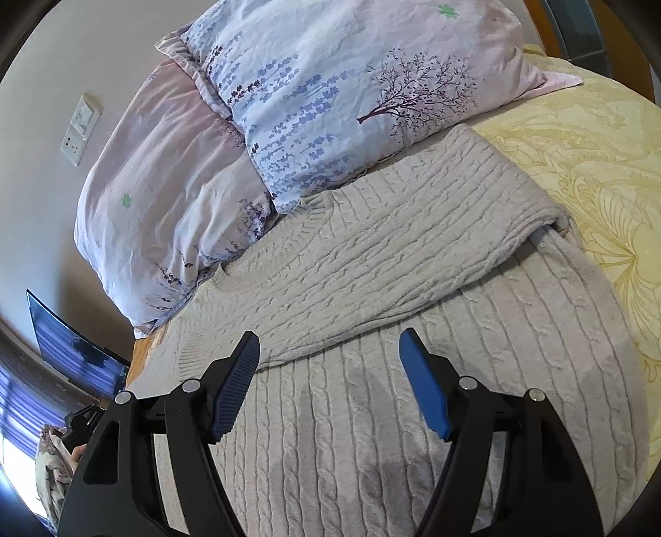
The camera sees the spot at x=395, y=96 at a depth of 8.3 inches.
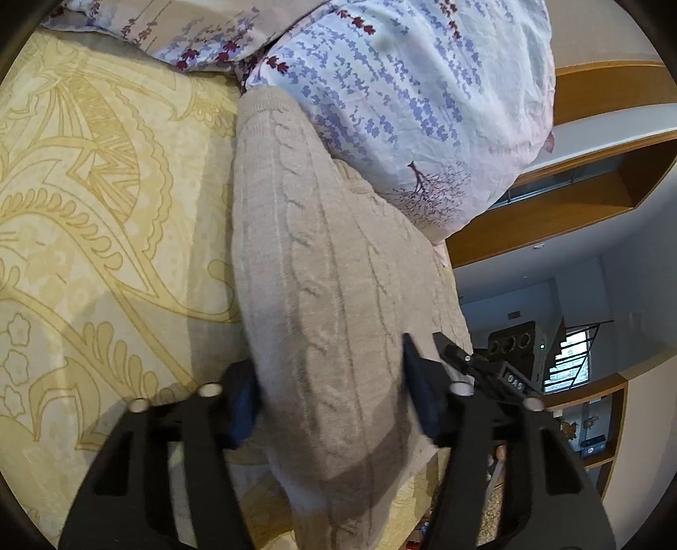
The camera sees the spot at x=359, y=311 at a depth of 3.8 inches.
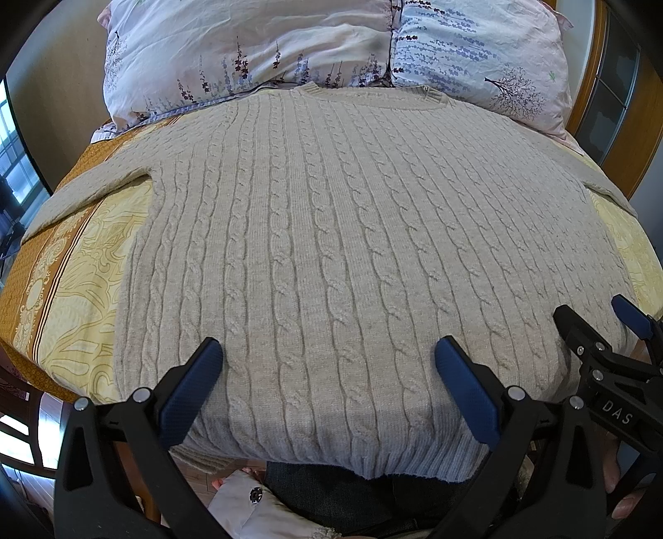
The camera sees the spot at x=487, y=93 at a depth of 11.3 inches.
